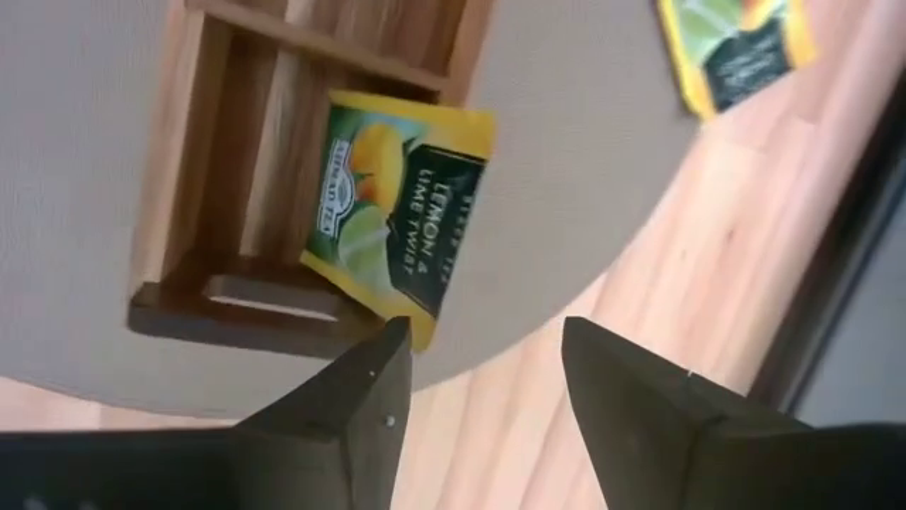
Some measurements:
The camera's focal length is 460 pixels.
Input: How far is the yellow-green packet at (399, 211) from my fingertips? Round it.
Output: Around 5 centimetres.
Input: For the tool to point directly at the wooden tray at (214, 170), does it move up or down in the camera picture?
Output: Up.
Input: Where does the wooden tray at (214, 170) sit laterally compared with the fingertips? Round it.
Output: 9 centimetres left.
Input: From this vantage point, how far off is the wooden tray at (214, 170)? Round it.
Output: Around 16 centimetres.
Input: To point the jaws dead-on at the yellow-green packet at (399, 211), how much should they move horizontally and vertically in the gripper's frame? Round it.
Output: 3 centimetres left and 2 centimetres up.
